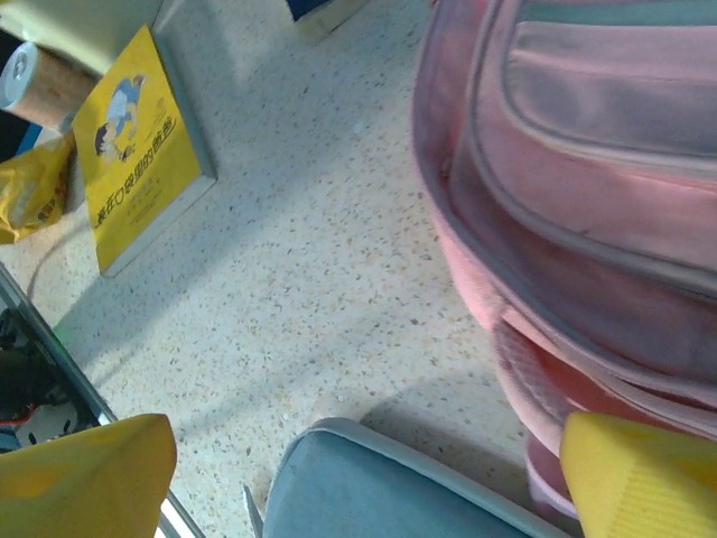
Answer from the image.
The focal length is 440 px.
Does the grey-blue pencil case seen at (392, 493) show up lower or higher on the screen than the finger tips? lower
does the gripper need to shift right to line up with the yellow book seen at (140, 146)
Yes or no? no
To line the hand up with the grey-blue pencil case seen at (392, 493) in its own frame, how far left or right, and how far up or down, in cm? right by 1.3 cm and down by 10.7 cm
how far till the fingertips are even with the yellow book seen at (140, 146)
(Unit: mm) about 334 mm
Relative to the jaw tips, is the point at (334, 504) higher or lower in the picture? lower
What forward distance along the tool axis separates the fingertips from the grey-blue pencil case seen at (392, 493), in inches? about 2.6 in
